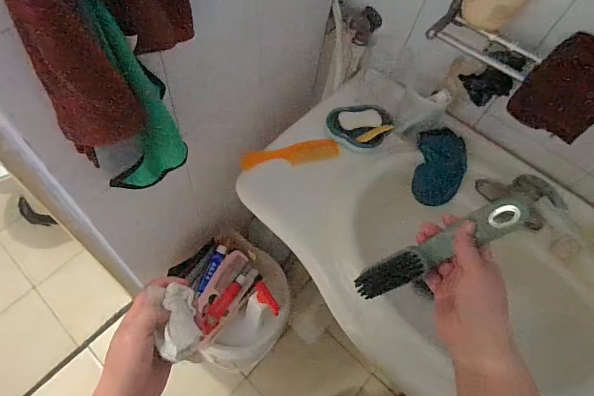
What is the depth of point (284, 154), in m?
0.740
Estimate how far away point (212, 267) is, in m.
0.965
